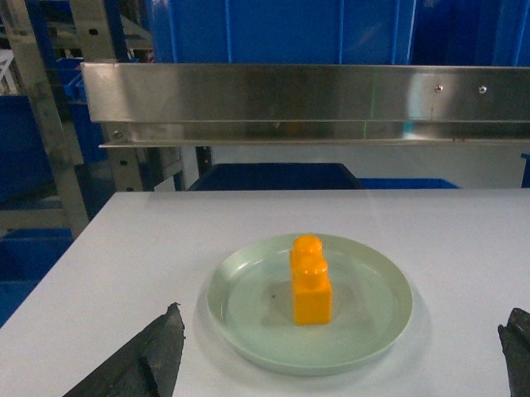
* **lateral gap from the jaws to the green plate (centimetres; count left as positive):** +6.0
* **gripper advance to level with the orange-yellow studded plastic brick (centimetres):** 18.0
* **jaw tips to the green plate forward along the approach axis (centimetres):** 21.0
* **lateral move to align with the orange-yellow studded plastic brick (centimetres; use signs: + is left):** +0.6
